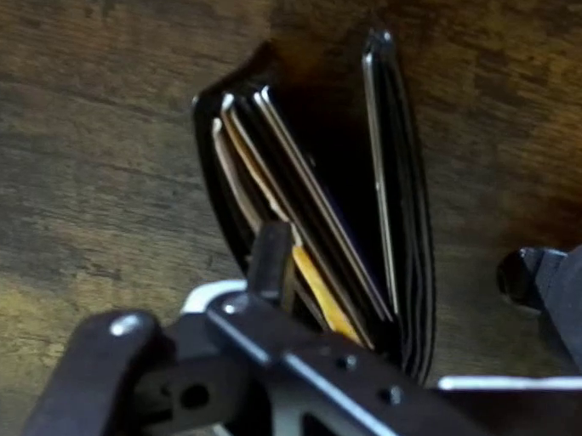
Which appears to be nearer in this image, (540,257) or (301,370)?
(301,370)

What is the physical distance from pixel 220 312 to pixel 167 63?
0.518 ft

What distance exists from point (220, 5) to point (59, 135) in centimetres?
8.9

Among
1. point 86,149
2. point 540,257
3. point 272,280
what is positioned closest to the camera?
point 272,280

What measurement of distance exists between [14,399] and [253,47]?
219mm

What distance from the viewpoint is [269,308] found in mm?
117

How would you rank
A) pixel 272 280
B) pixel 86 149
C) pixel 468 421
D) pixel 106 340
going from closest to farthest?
pixel 468 421 → pixel 106 340 → pixel 272 280 → pixel 86 149

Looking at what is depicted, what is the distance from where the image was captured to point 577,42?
0.219 meters

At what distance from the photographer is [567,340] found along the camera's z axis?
0.678ft

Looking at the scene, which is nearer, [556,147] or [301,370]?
[301,370]

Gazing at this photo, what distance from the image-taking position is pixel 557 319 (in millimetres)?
212

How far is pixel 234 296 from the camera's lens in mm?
119

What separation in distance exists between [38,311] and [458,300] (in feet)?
0.636

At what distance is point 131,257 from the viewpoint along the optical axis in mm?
286

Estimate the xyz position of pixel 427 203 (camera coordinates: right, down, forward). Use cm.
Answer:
(5.4, -0.6, 24.4)

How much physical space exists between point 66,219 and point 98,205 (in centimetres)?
1.7

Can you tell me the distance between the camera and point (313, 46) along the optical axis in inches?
9.27

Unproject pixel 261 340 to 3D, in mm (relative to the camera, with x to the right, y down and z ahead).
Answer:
(-5, 20, 105)

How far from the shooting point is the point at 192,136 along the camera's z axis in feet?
0.847

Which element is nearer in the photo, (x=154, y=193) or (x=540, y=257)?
(x=540, y=257)

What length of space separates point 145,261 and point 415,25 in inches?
6.09

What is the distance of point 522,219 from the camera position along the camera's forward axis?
250 millimetres

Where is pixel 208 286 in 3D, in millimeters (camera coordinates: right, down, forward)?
(-35, 30, 277)
